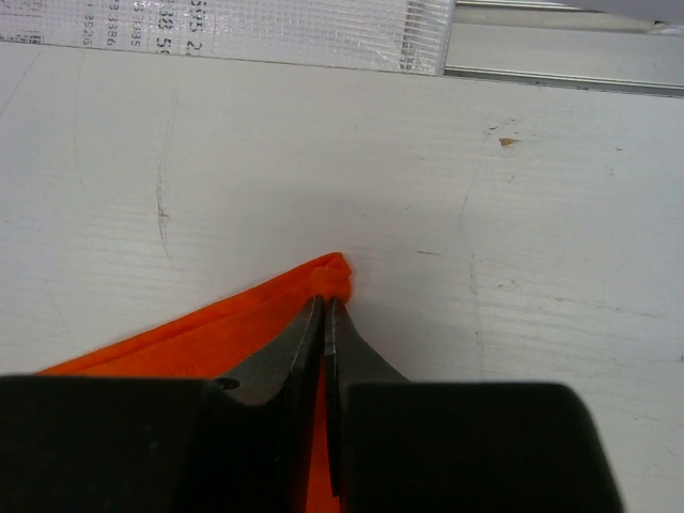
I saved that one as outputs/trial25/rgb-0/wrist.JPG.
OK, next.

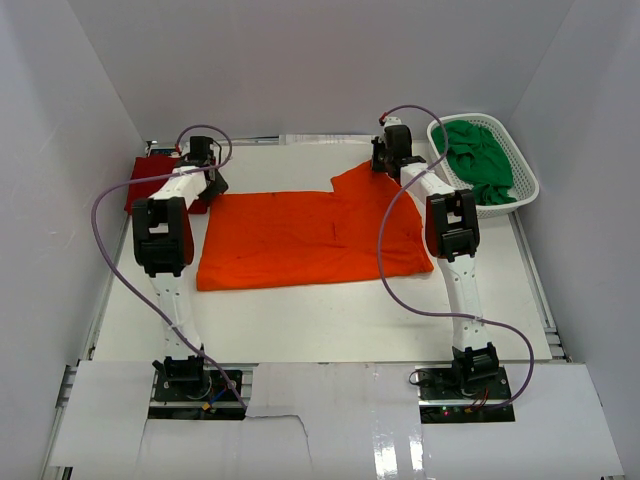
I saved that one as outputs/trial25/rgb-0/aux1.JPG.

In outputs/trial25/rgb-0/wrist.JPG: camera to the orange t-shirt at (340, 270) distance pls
152 millimetres

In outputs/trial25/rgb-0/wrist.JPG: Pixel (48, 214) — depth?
176 millimetres

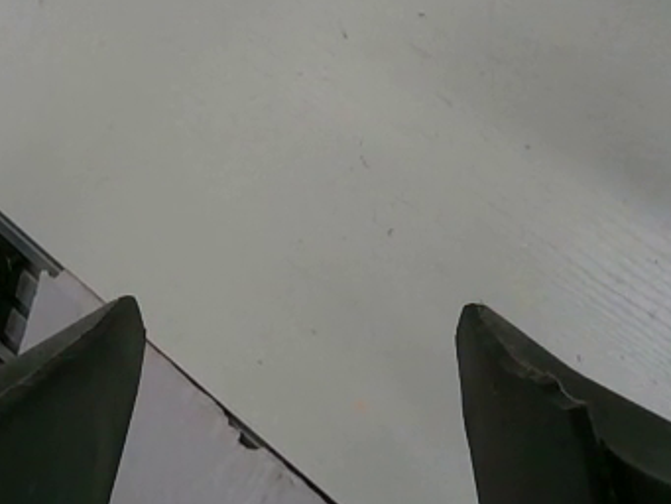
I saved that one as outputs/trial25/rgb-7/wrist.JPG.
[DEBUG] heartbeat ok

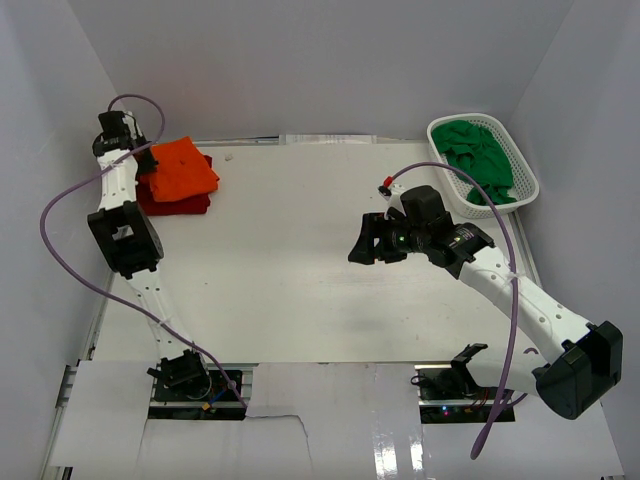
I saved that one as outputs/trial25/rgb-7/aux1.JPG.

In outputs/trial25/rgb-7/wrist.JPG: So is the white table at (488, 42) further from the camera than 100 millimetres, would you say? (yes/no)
Yes

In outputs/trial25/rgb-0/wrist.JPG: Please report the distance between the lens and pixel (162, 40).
188 millimetres

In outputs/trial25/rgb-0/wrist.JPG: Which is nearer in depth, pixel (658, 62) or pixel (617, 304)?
Pixel (617, 304)

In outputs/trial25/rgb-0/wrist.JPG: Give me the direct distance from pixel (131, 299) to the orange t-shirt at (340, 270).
85 millimetres

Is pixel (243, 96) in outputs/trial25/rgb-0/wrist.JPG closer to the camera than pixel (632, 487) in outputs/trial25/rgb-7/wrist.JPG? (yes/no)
No

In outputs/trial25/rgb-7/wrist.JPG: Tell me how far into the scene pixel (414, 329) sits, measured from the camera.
345 millimetres

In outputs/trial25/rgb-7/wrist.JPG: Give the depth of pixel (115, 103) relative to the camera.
419 millimetres

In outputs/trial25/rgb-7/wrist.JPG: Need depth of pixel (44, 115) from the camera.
450 millimetres

